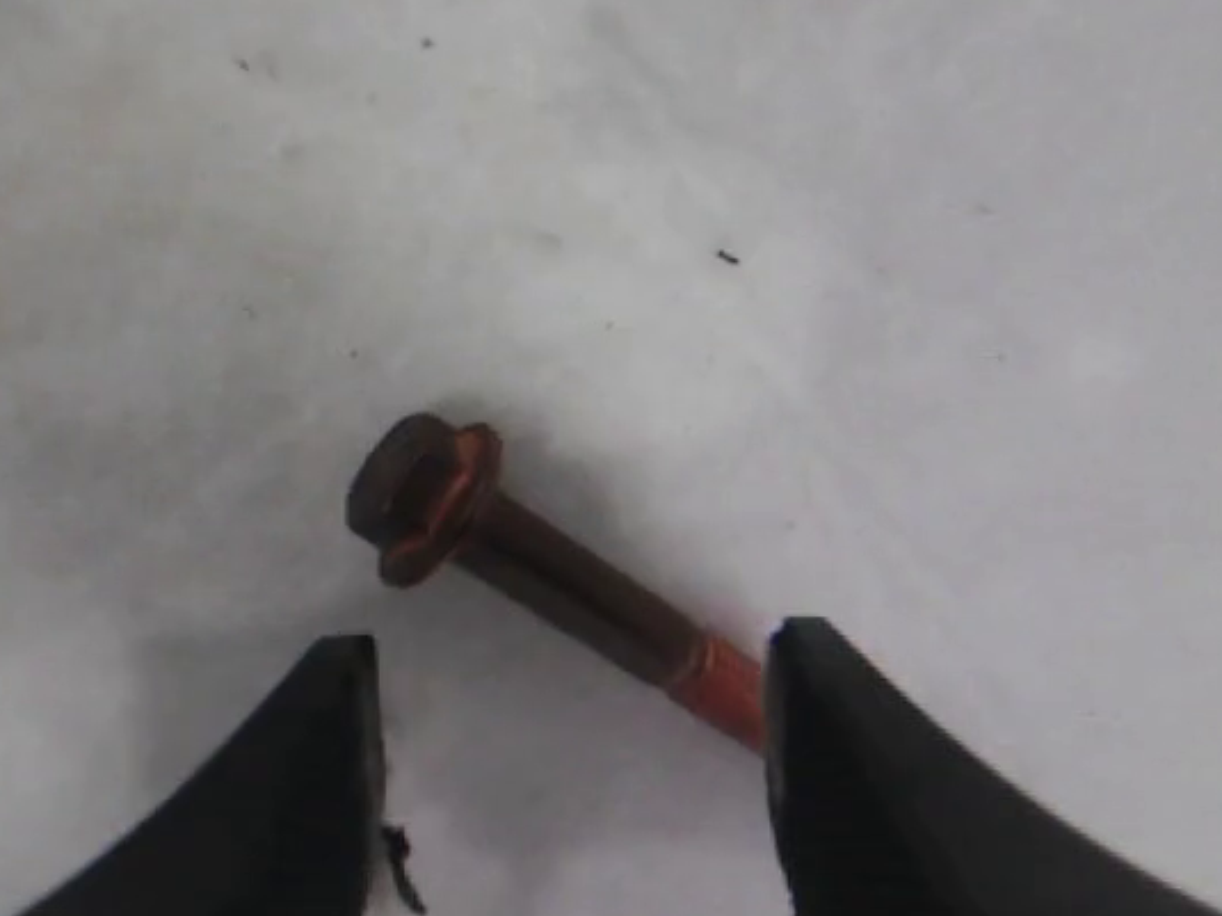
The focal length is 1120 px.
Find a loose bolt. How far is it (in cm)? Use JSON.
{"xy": [535, 565], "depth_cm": 14.3}
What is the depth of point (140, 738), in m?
0.152
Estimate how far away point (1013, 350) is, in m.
0.156
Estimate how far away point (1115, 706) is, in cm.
17.5
